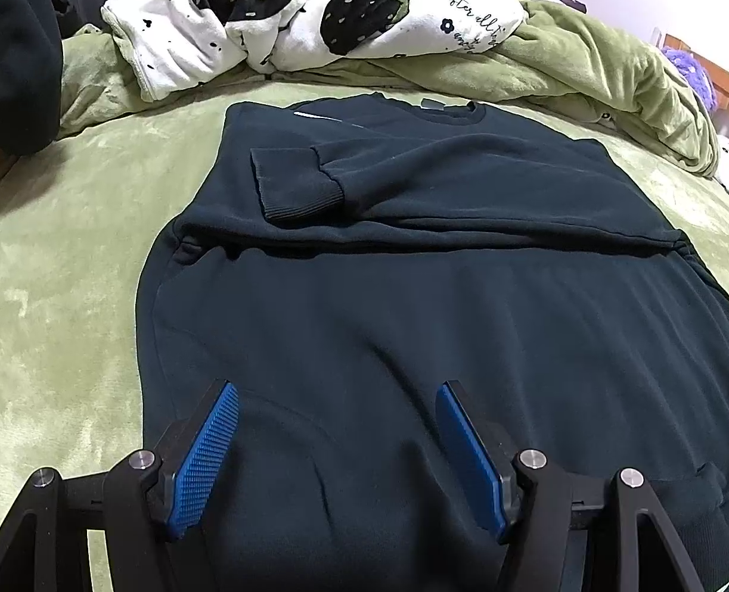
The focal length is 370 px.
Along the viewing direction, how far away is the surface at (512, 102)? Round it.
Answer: 57 cm
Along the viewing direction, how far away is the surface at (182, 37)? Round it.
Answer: 39 cm
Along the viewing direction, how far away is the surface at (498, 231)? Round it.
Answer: 28 cm
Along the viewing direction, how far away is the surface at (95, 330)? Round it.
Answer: 19 cm
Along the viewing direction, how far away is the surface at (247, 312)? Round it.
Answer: 20 cm
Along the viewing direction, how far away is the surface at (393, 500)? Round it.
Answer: 13 cm
